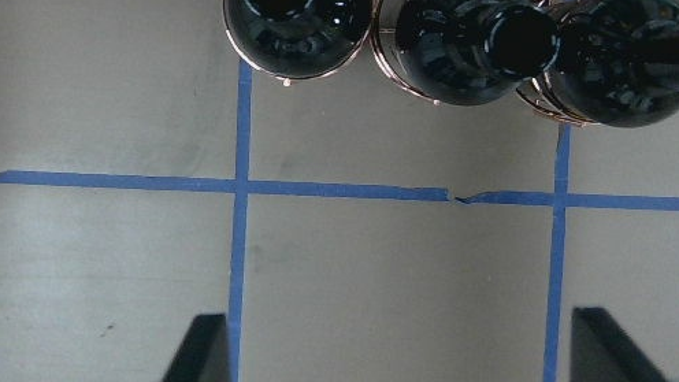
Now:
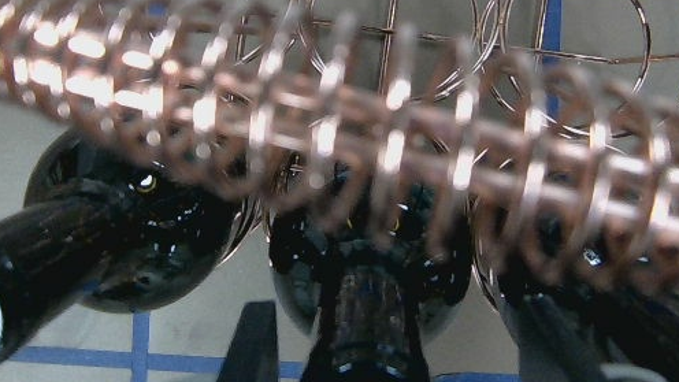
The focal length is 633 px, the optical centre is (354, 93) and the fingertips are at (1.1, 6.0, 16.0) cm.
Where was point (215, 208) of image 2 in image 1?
[364, 4]
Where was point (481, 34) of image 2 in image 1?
out of view
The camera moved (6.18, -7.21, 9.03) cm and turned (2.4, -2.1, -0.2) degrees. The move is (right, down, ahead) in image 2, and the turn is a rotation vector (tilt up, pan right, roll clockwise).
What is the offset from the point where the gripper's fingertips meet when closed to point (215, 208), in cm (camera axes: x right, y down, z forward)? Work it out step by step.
Same point in image 1: (364, 4)
Lens distortion: small
Corrected for the turn = (364, 4) rotated by (-2.4, 2.1, 0.2) degrees = (387, 31)
Shift in y = 31 - 208 = -177 px
Pixels from centre = 31 - 93 = -62 px
Depth = (focal length × move down - pixels from centre × move ahead) / shift = (633 × (-7.21) - (-62) × 9.03) / (-177) = (-4563.93 - (-559.86)) / (-177) = -4004.07 / (-177) = 22.6 cm
Right of the camera = (x - centre x) × depth / focal length = (215 - 354) × 22.6 / 633 = -5.0 cm
Down from the camera = (y - centre y) × depth / focal length = (208 - 93) × 22.6 / 633 = 4.1 cm
From the fingertips = (right, down, depth) - fingertips = (-5.0, 4.1, 22.6) - (1.1, 6.0, 16.0) = (-6.1, -1.9, 6.6) cm
If I closed now, would that point be between the fingertips? no
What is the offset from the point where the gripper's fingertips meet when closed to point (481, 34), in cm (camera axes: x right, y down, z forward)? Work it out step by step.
Same point in image 1: out of view, so can't triangulate
Depth ≈ 36.2 cm
Right of the camera = (x - centre x) × depth / focal length = (481 - 354) × 36.2 / 633 = 7.3 cm
Down from the camera = (y - centre y) × depth / focal length = (34 - 93) × 36.2 / 633 = -3.4 cm
From the fingertips = (right, down, depth) - fingertips = (7.3, -3.4, 36.2) - (1.1, 6.0, 16.0) = (6.2, -9.4, 20.2) cm
If I closed now, would that point be between the fingertips? no
